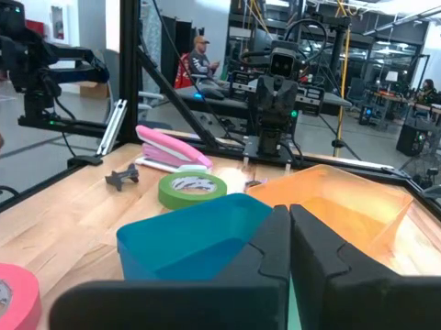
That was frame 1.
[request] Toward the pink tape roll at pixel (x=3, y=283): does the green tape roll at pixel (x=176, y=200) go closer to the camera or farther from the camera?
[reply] closer
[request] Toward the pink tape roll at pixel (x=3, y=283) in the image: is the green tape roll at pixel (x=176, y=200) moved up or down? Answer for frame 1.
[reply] down
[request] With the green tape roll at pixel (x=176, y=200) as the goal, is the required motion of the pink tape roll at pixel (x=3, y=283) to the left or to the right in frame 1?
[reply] right
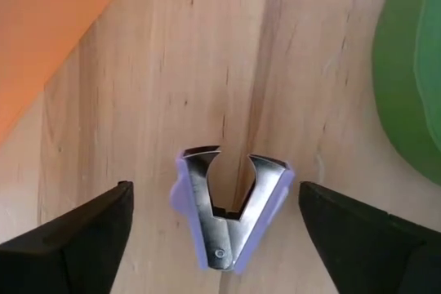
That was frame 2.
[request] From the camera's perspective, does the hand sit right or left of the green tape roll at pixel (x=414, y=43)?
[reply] left
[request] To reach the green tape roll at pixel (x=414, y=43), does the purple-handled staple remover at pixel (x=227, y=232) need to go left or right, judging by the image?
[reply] right
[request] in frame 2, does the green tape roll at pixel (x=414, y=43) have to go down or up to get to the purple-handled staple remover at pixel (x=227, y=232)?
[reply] down
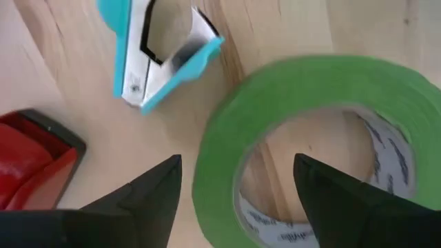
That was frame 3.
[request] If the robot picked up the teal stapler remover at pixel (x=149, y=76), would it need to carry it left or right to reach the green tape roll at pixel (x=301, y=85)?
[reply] right
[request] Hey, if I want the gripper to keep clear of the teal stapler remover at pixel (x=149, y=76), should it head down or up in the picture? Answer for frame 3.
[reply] down
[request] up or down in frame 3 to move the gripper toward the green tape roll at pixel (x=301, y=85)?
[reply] up
